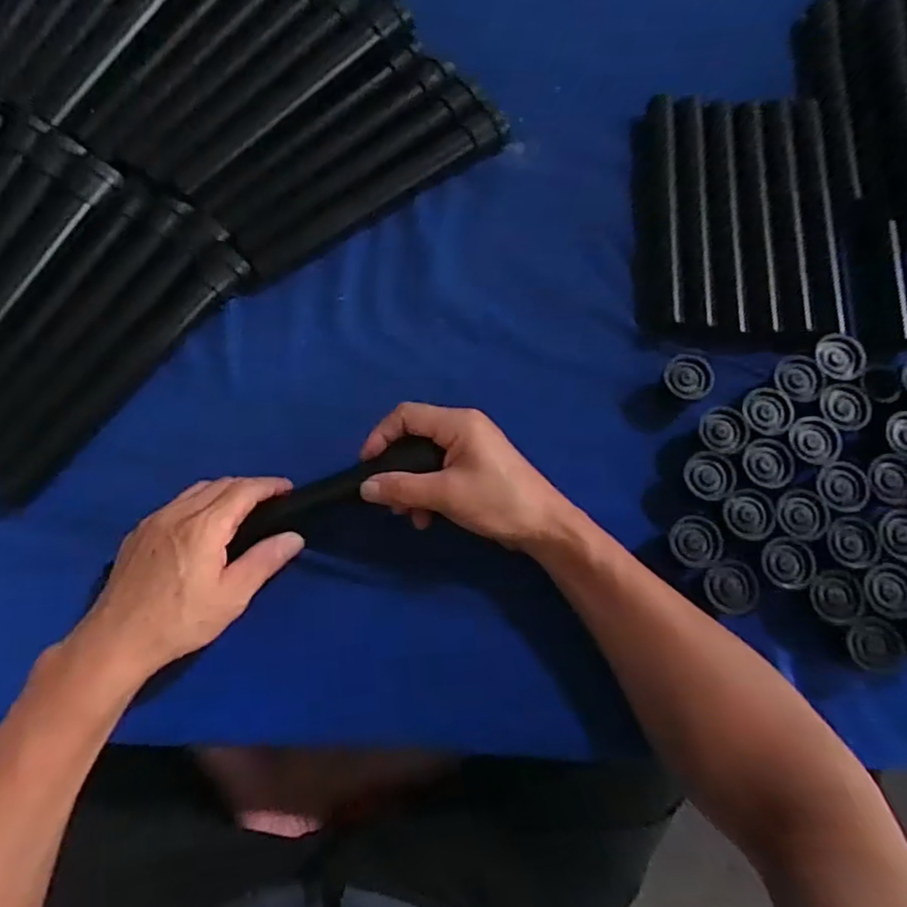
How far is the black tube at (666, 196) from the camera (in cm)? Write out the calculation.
Edges: (659, 95), (671, 322)
Actual size ≈ 18.6 cm
Size in pixels = √((671 - 659)² + (322 - 95)²) = 227 px
Focal length ≈ 610 px
Depth = focal length × actual size / size in pixels = 610 × 18.6 / 227 = 50.0 cm
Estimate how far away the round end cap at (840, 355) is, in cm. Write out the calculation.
Edges: (814, 358), (867, 358)
Actual size ≈ 3.8 cm
Size in pixels = 867 - 814 = 53 px
Depth = focal length × actual size / size in pixels = 610 × 3.8 / 53 = 43.7 cm
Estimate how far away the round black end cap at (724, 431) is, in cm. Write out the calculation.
Edges: (697, 431), (749, 431)
Actual size ≈ 3.7 cm
Size in pixels = 749 - 697 = 52 px
Depth = focal length × actual size / size in pixels = 610 × 3.7 / 52 = 43.4 cm
